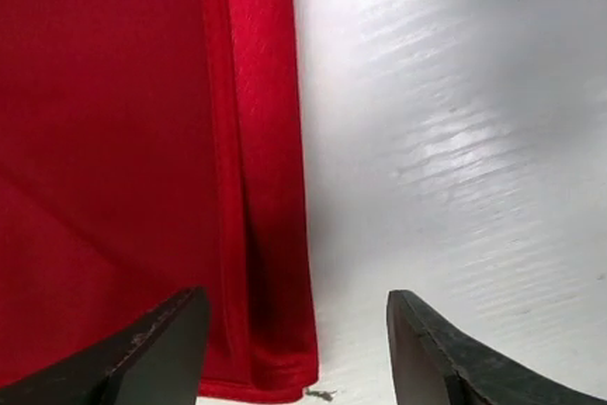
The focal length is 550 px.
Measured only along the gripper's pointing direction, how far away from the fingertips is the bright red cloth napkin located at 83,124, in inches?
I'd say 2 in.

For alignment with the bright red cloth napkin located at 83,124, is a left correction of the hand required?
yes

